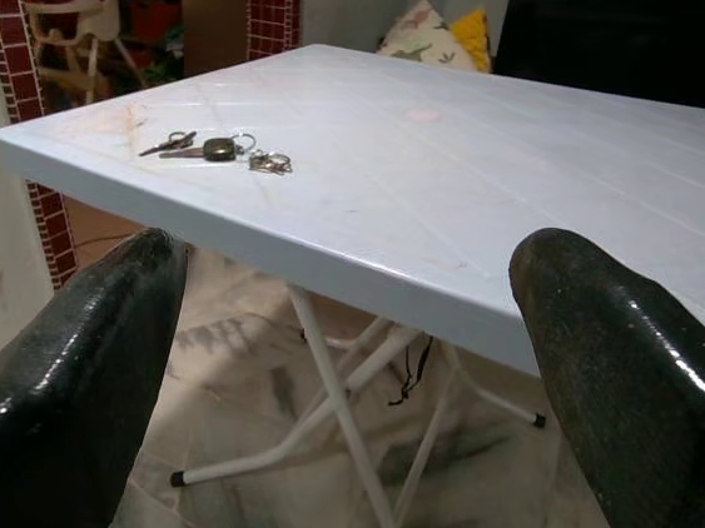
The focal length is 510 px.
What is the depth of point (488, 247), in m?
0.381
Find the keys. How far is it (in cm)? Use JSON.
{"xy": [212, 148], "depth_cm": 50.8}
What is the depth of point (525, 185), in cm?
49.0
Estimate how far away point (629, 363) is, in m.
0.067
